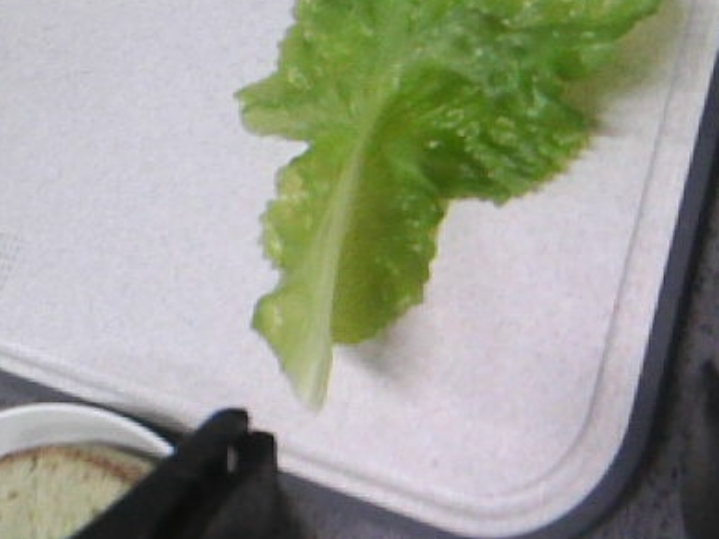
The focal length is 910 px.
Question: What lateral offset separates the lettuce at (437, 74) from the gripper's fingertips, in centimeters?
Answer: About 1.0 cm left, I think.

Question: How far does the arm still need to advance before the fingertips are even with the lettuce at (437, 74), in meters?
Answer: 0.154 m or so.

